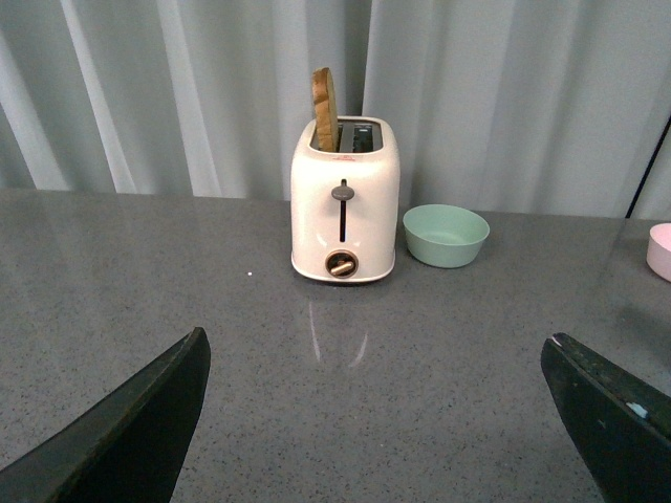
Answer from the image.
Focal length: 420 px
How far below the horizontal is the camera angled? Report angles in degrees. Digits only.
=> 30
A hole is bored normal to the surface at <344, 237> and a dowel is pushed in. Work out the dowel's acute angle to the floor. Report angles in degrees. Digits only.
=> 1
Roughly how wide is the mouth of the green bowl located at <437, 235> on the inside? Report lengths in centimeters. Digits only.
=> 12.2
